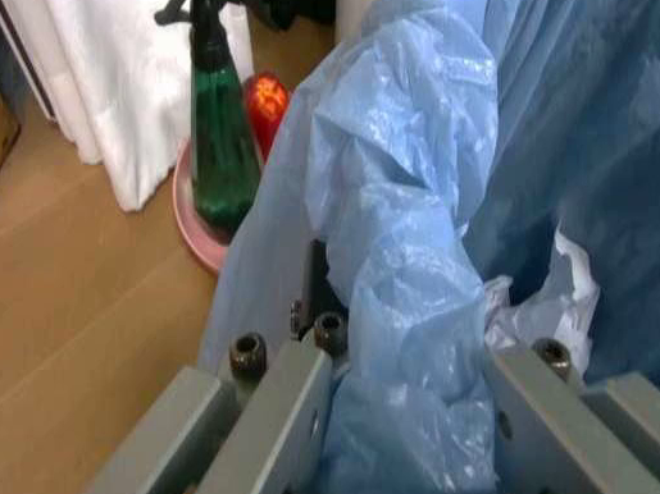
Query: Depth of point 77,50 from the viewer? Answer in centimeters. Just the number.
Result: 34.1
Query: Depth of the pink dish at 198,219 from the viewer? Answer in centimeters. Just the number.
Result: 44.3
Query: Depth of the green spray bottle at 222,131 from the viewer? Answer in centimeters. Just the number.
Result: 37.4
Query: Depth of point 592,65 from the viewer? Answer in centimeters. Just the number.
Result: 18.0
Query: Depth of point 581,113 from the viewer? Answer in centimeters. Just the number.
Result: 19.4
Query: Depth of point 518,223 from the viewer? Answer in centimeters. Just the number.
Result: 23.3
